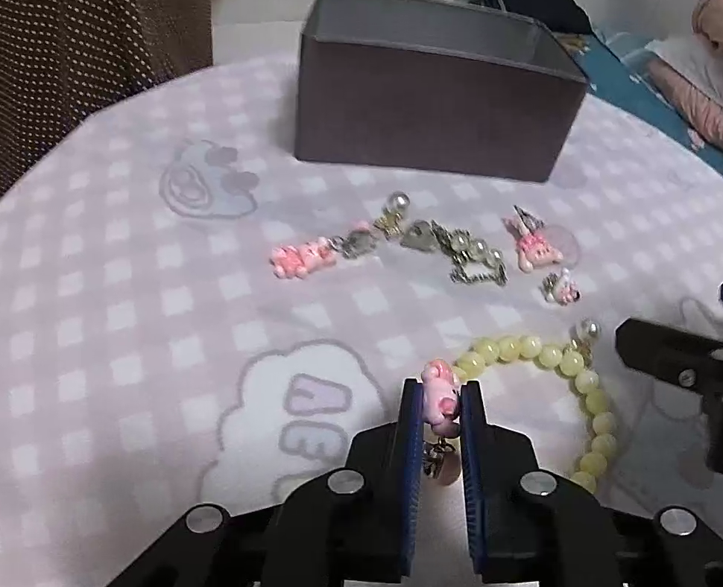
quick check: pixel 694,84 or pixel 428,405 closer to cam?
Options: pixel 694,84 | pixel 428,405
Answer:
pixel 428,405
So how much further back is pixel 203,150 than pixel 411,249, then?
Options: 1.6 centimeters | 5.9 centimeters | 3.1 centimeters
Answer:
3.1 centimeters
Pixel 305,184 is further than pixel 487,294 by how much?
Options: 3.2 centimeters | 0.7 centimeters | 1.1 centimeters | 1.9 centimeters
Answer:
3.2 centimeters
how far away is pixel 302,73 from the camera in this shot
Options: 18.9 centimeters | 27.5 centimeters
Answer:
18.9 centimeters
